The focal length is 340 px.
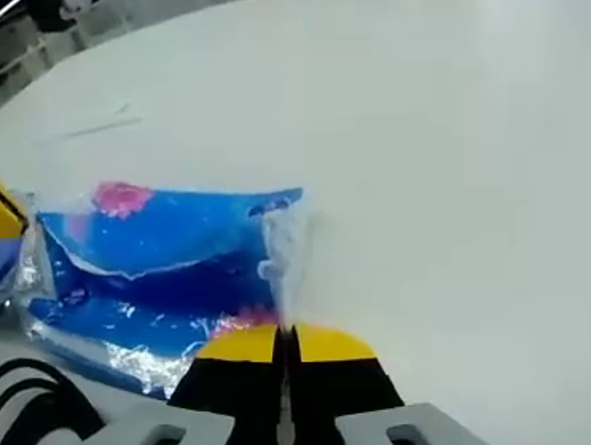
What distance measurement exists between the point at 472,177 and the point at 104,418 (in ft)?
0.685

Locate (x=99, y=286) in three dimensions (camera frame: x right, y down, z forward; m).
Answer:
(-0.089, 0.033, 0.135)

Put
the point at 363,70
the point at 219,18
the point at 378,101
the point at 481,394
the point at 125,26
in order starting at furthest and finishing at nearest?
1. the point at 125,26
2. the point at 219,18
3. the point at 363,70
4. the point at 378,101
5. the point at 481,394

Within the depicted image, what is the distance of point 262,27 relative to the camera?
438 millimetres

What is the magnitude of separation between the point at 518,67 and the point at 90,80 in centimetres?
63.9

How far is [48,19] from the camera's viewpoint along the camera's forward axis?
2.300m

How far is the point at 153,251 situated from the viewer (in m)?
0.138

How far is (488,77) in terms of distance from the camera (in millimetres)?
228

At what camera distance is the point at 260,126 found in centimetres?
23.7

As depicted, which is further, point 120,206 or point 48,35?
point 48,35

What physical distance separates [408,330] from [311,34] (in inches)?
14.61

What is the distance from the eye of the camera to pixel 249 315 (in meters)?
0.131

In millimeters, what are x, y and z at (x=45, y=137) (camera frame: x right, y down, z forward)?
(-327, -98, 341)

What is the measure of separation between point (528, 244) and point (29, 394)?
0.249m

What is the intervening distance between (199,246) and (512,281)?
131 millimetres

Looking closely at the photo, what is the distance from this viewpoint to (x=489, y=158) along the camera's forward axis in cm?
16.9

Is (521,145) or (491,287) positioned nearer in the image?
(491,287)

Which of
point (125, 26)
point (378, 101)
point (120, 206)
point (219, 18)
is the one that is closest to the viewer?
point (120, 206)

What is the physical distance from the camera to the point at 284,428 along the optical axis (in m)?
0.104

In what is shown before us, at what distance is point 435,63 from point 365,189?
17.5 centimetres

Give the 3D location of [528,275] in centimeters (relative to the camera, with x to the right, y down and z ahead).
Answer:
(9.9, 2.6, 11.8)

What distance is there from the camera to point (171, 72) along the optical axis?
37.7cm
